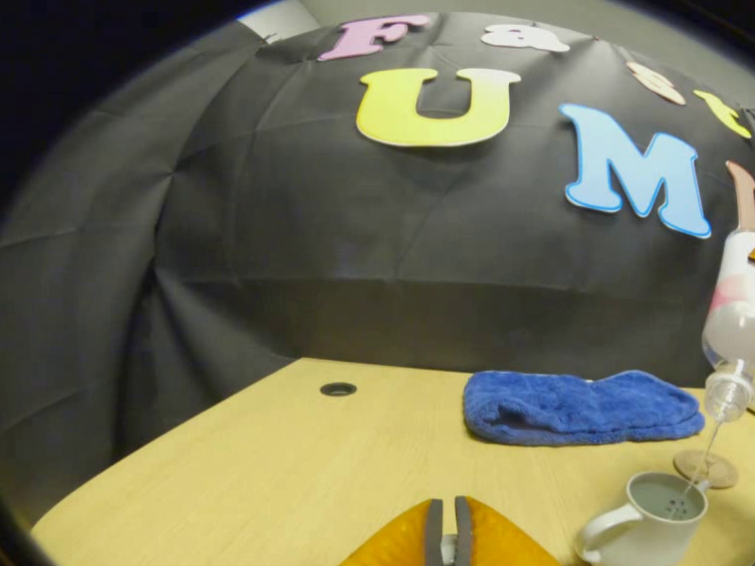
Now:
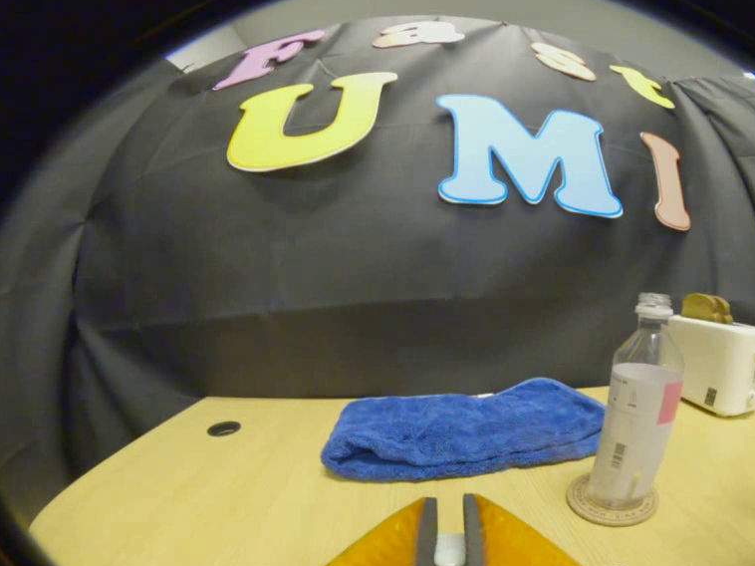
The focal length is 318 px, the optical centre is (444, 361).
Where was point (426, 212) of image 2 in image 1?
[551, 210]
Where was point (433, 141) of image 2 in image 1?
[557, 145]
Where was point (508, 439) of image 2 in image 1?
[626, 416]
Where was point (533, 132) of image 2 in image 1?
[642, 150]
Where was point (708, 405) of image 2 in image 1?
out of view
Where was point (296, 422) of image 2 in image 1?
[415, 388]
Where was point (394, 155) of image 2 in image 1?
[522, 152]
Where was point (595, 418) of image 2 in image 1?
[689, 406]
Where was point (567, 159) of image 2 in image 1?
[669, 180]
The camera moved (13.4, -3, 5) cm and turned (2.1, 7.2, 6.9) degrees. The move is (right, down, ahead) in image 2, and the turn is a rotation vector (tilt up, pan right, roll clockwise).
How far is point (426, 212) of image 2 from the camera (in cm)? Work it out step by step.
In image 1: (551, 210)
Lens distortion: too large to triangulate
Depth: about 51.3 cm
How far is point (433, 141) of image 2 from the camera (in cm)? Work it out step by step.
In image 1: (557, 145)
Lens distortion: too large to triangulate
Depth: about 47.9 cm
